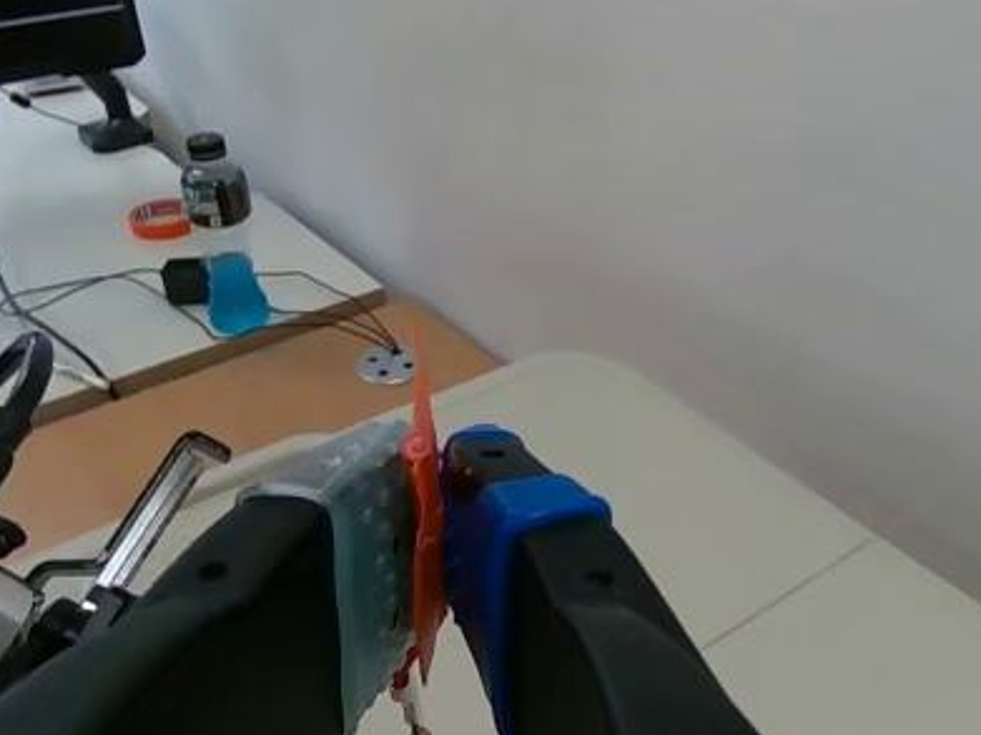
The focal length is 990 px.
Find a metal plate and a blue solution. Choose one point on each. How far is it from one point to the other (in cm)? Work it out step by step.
Metal plate: pixel (382, 370), depth ≈ 108.5 cm
Blue solution: pixel (239, 307), depth ≈ 112.7 cm
Gap in the image plane ≈ 18.7 cm
Depth gap = 112.7 - 108.5 = 4.2 cm
Distance = sqrt(gap in the image plane^2 + depth gap^2) = sqrt(18.7^2 + 4.2^2) = 19.2 cm
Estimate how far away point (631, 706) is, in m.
0.073
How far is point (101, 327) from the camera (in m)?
1.141
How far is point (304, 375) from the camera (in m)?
1.083
